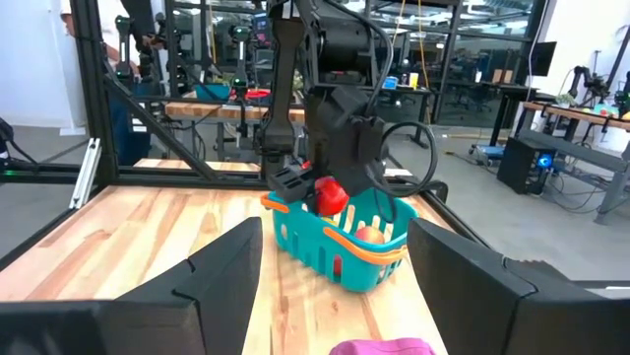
From the camera, how far is point (38, 112)?
A: 189 centimetres
B: 695 centimetres
C: 99 centimetres
D: 362 centimetres
D

Now find how far point (38, 112) is from point (21, 22).
A: 94 centimetres
B: 134 centimetres
C: 192 centimetres
A

What's the camera depth reading for point (319, 25)?
A: 35 centimetres
B: 76 centimetres
A

dist point (507, 47) to point (219, 222)?
A: 544 centimetres
B: 317 centimetres
A

